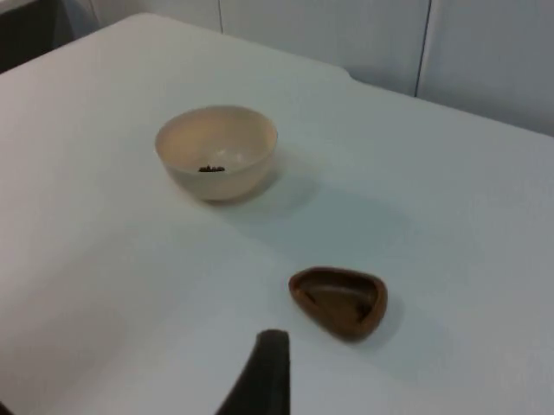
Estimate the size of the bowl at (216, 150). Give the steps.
True span ~ 13.6 cm
Edges: (157, 154), (275, 154)
Span in the image = 275 - 157 = 118 px
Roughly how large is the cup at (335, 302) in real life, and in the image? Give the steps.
True span ~ 9.1 cm
Edges: (290, 293), (385, 312)
Span in the image = sqrt((385 - 290)**2 + (312 - 293)**2) = 97 px
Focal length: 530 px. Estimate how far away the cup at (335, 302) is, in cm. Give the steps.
Distance from the camera = focal length * true span / span in the image = 530 * 9.1 / 97 = 49.7 cm
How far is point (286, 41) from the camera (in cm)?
93.1
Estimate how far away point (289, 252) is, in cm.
56.7
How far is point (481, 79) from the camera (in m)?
0.761
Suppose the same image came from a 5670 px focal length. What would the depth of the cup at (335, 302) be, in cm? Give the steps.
Distance from the camera = focal length * true span / span in the image = 5670 * 9.1 / 97 = 531.9 cm
